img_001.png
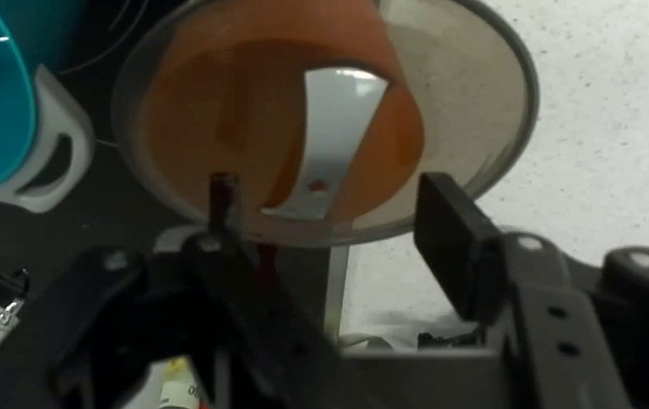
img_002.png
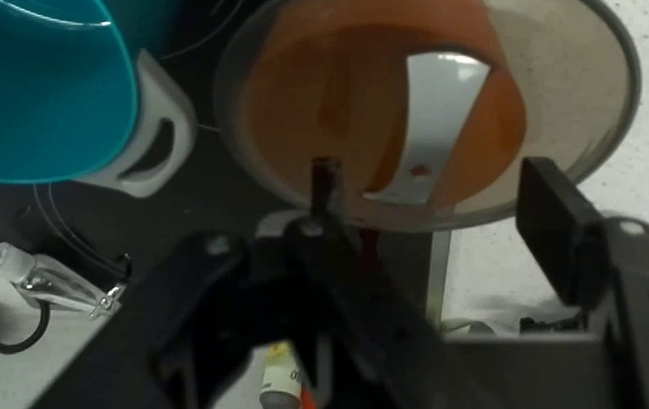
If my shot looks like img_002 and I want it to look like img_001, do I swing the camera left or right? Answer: Right.
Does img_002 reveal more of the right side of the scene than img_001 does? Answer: No.
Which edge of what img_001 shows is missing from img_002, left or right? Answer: Right.
